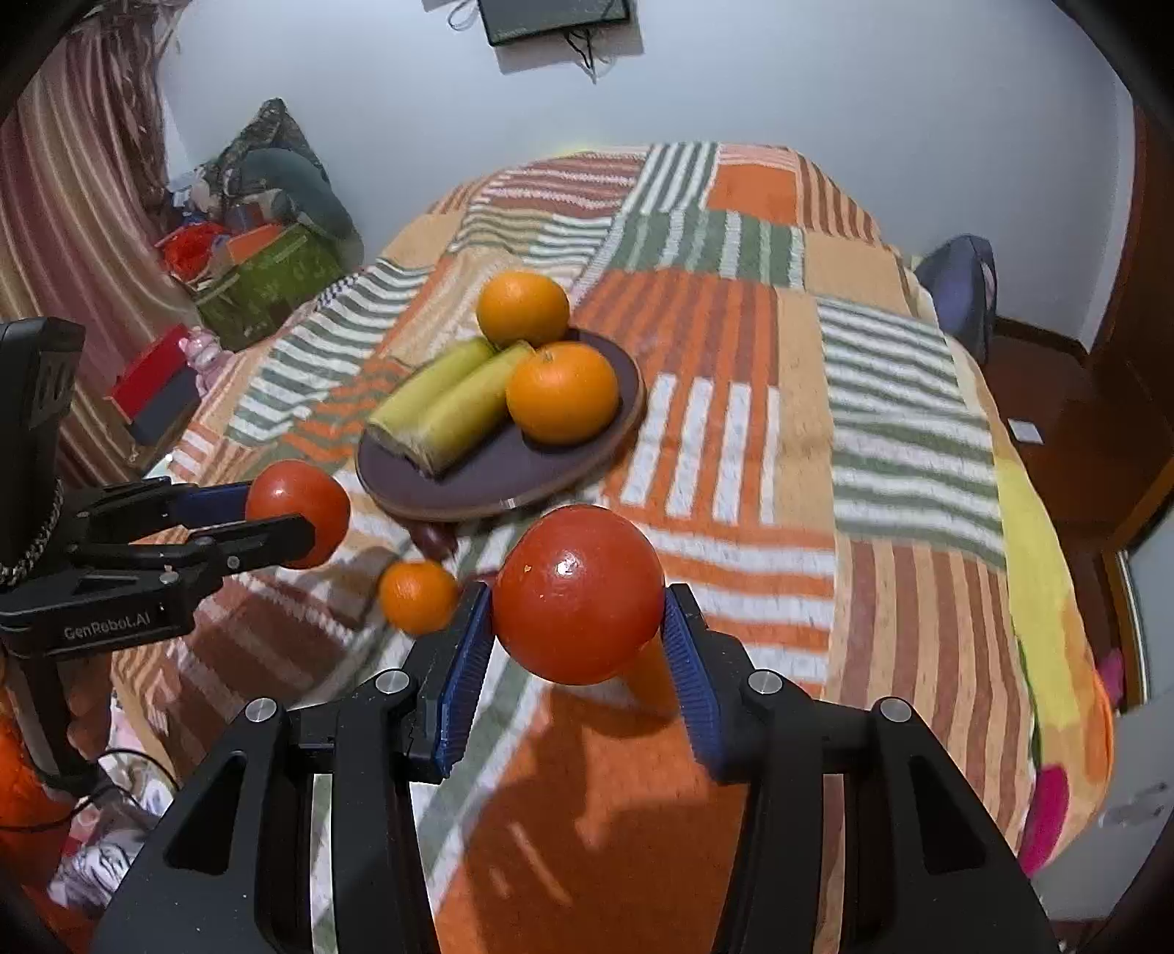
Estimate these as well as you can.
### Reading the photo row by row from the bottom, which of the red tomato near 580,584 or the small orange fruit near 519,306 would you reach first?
the red tomato

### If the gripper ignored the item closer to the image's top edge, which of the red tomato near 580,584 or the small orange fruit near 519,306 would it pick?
the red tomato

